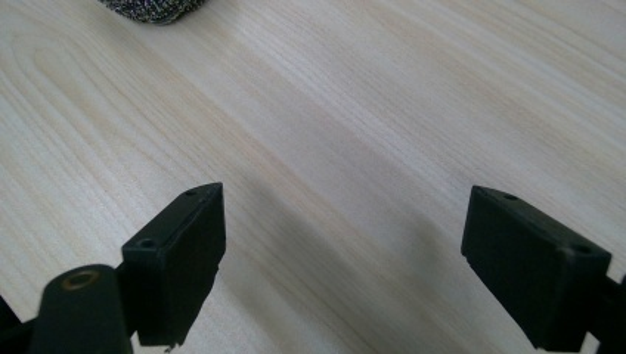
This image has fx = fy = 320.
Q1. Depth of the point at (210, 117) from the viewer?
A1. 13.2 centimetres

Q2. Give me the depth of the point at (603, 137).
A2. 12.3 centimetres

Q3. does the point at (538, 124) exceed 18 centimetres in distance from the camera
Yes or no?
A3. no

